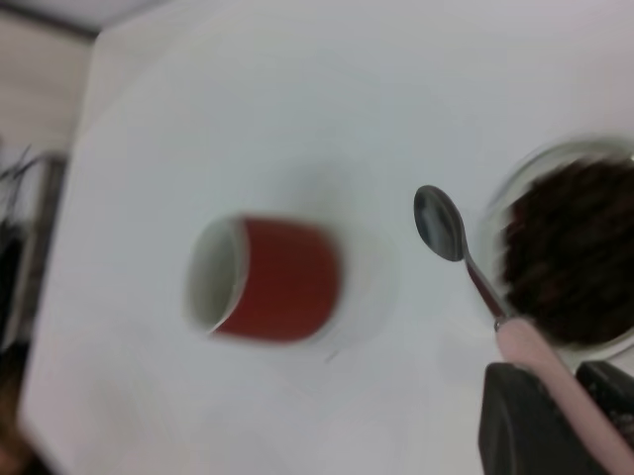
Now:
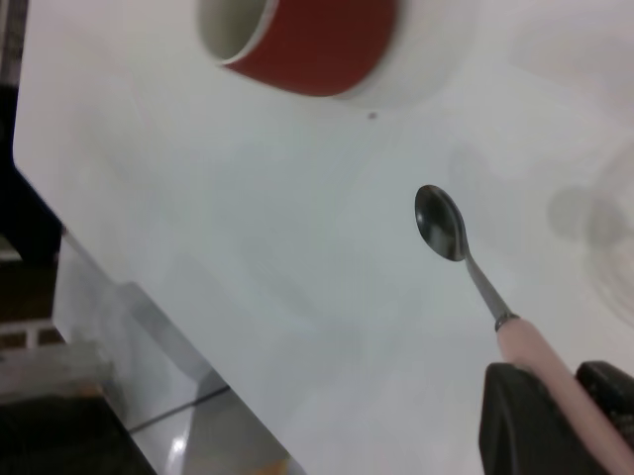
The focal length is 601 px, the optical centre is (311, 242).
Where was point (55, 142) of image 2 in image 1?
[65, 392]
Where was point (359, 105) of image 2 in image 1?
[323, 344]
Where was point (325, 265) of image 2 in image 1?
out of view
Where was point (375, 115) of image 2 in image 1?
[338, 352]
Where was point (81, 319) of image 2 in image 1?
out of view
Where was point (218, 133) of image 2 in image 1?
[211, 374]
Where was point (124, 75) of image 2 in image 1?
[129, 329]
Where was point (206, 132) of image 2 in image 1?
[201, 374]
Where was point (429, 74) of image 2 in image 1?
[373, 318]
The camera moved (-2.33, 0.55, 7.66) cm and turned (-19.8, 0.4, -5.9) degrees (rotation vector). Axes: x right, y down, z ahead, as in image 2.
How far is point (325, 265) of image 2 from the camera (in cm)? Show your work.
Match in image 1: out of view, so can't triangulate
Estimated depth ≈ 40.4 cm
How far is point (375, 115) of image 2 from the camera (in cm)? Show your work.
Match in image 1: (338, 352)
Lens distortion: small
With the camera's turn undone = (338, 352) rotated by (19.8, -0.4, 5.9) degrees = (333, 145)
Parallax in x = 333 − 375 = -42 px
Pixels from centre = 333 − 311 = 22 px
Depth = (focal length × move right − pixels from centre × move ahead) / parallax = (601 × (-2.33) − 22 × 7.66) / (-42) = (-1400.33 − 168.52) / (-42) = -1568.85 / (-42) = 37.4 cm
